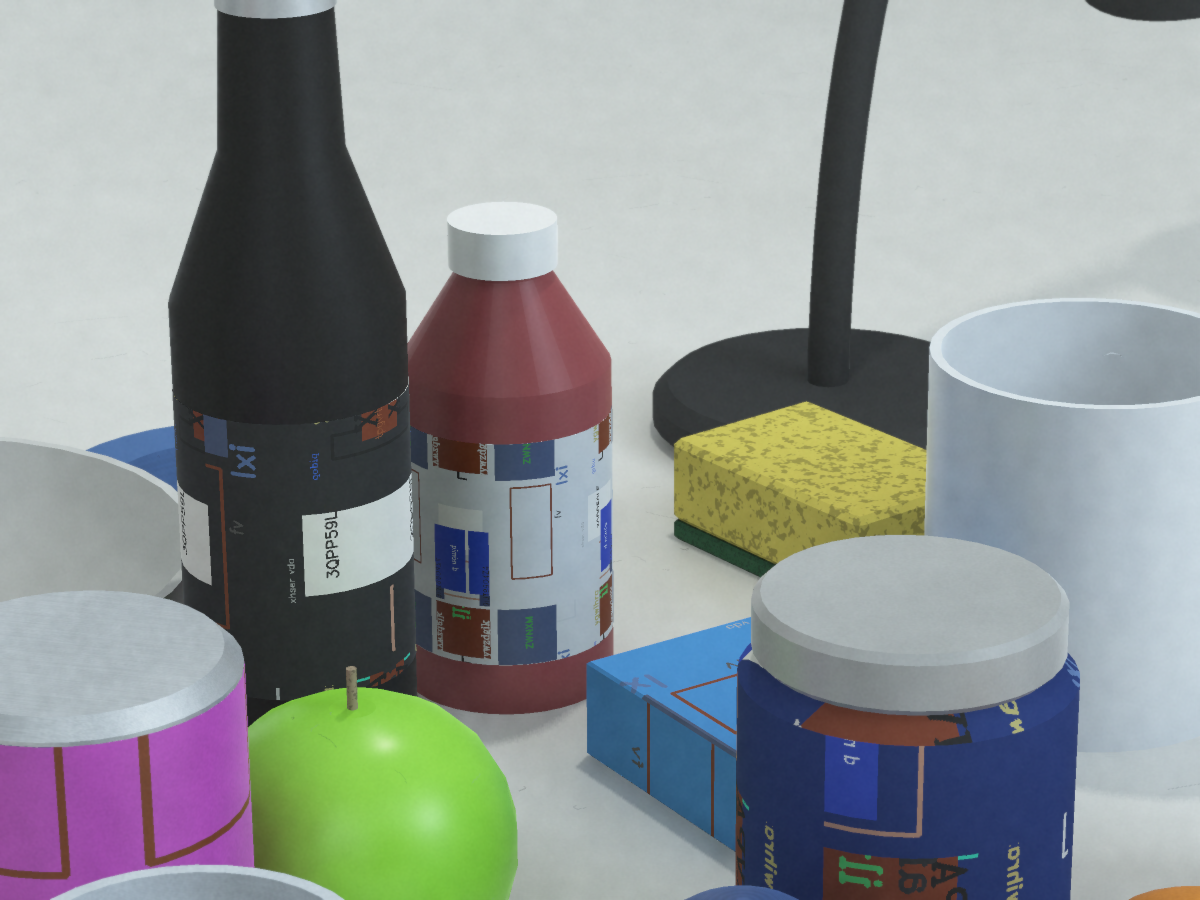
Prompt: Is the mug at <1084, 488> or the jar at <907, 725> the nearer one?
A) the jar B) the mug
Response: A)

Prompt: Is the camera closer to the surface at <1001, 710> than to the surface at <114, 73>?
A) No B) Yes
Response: B)

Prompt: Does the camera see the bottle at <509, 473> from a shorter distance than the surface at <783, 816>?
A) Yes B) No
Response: B)

